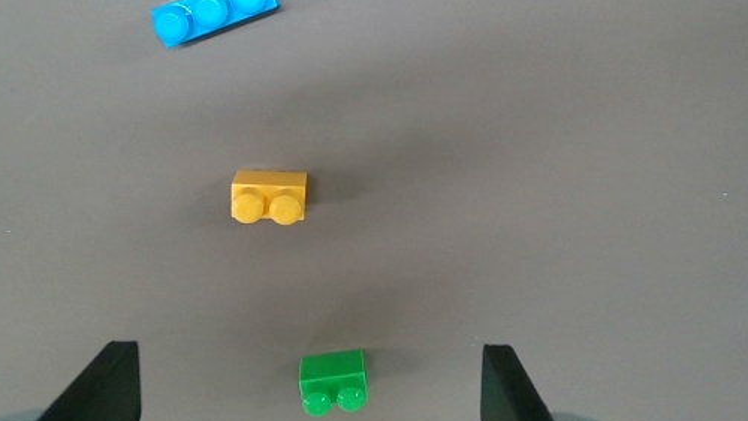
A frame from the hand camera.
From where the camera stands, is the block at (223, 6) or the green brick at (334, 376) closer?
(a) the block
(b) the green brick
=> a
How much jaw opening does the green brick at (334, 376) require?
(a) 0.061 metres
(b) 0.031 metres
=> a
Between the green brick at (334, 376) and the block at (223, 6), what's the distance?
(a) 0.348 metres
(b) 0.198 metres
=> a
